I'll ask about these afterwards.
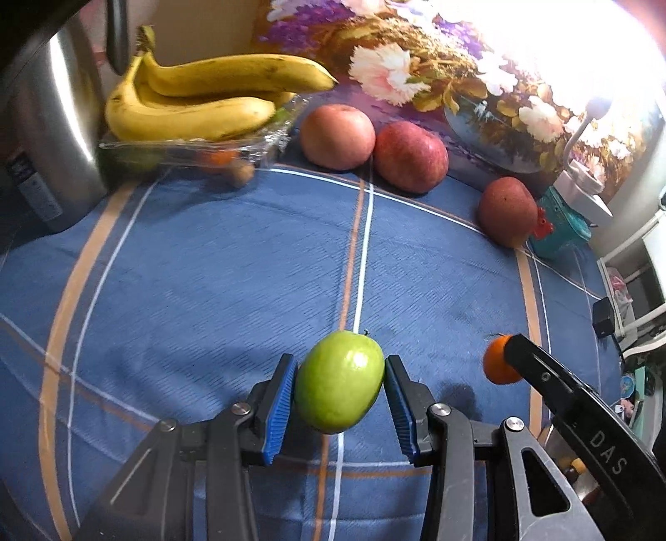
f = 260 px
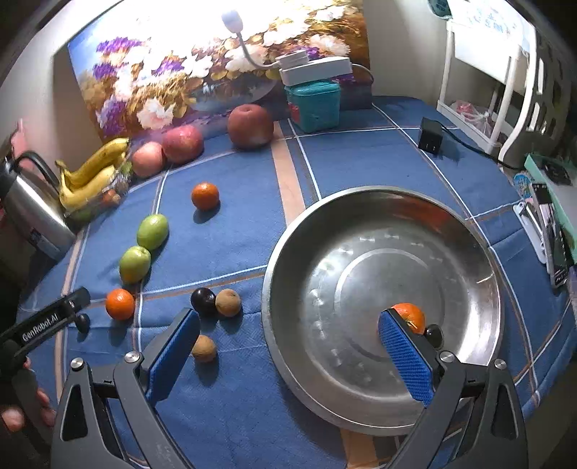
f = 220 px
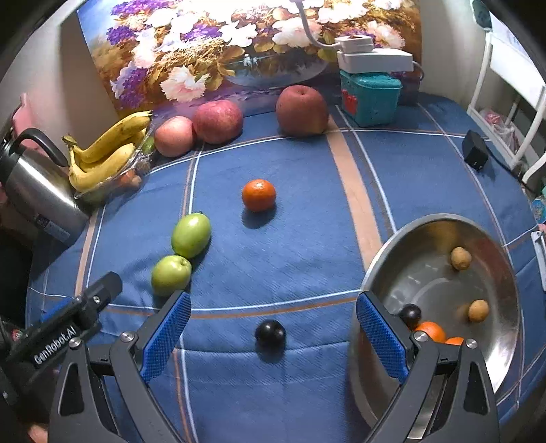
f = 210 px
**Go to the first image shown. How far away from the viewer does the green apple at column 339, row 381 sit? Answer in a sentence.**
From where the picture was taken, the green apple at column 339, row 381 is about 3.9 inches away.

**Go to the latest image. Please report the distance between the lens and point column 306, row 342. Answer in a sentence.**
From the lens, point column 306, row 342 is about 6.5 inches away.

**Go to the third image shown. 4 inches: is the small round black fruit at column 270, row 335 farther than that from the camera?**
Yes.

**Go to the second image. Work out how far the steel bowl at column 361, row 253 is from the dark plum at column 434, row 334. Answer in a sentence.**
The direct distance between the steel bowl at column 361, row 253 and the dark plum at column 434, row 334 works out to 4.3 inches.

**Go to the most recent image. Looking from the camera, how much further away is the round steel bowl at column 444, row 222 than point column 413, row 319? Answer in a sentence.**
The additional distance from the camera to the round steel bowl at column 444, row 222, beyond point column 413, row 319, is 0.9 inches.

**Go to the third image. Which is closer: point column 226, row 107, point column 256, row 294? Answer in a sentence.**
Comparing point column 226, row 107 with point column 256, row 294, the nearer to the camera is point column 256, row 294.

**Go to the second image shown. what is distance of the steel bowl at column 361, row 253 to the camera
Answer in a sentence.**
The steel bowl at column 361, row 253 lies at roughly 8.5 inches from the camera.

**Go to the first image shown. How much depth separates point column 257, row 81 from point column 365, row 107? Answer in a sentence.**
Along the viewing axis, point column 365, row 107 lies beyond point column 257, row 81 by 3.1 inches.

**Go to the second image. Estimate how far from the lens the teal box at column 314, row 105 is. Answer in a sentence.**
The distance from the camera to the teal box at column 314, row 105 is 11.6 inches.

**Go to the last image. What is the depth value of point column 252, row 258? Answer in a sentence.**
The z-distance from the camera to point column 252, row 258 is 8.2 inches.

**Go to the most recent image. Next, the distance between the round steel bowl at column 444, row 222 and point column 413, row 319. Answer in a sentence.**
The segment joining the round steel bowl at column 444, row 222 and point column 413, row 319 has a length of 4.1 inches.

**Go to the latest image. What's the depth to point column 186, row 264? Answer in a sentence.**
Along the camera's viewing axis, point column 186, row 264 is 7.6 inches out.

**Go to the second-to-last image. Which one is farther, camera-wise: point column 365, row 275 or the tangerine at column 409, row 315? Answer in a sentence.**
Looking at point column 365, row 275 and the tangerine at column 409, row 315, the one further back is point column 365, row 275.

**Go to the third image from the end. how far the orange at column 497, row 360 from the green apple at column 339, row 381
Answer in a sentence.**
The actual distance between the orange at column 497, row 360 and the green apple at column 339, row 381 is close to 3.9 inches.

